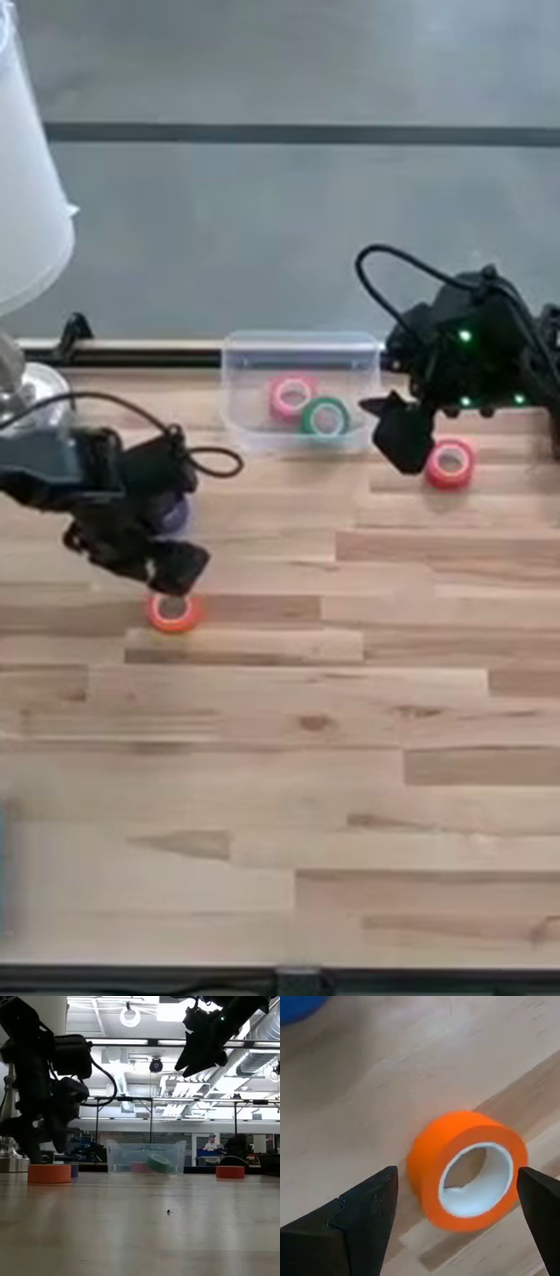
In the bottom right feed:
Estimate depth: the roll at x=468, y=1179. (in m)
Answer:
I'd estimate 0.15 meters.
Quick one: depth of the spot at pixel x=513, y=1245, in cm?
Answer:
Maybe 19 centimeters.
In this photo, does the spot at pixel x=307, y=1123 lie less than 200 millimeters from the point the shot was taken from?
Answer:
Yes
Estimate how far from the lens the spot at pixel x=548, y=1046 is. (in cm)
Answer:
14 centimeters from the camera.
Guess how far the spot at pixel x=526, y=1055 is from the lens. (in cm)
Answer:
Around 13 centimeters.
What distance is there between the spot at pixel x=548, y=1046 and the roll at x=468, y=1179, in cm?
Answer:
roughly 9 centimeters
